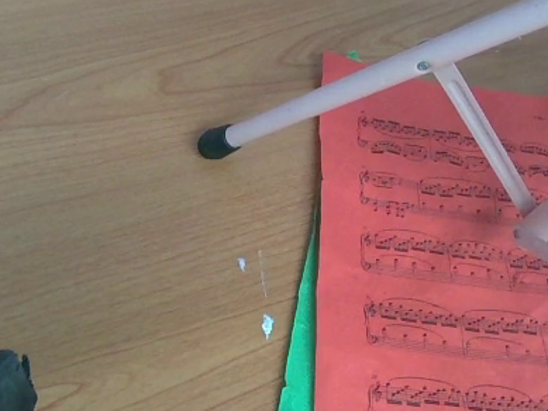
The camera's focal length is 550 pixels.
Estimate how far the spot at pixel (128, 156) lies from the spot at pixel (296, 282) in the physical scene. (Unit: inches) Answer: approx. 5.1 inches
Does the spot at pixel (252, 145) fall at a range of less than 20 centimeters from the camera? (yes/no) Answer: no
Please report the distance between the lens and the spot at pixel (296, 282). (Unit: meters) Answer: approx. 0.323 meters
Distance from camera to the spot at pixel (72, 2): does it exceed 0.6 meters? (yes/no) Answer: no
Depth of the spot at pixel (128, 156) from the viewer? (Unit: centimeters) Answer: approx. 34.1 centimeters
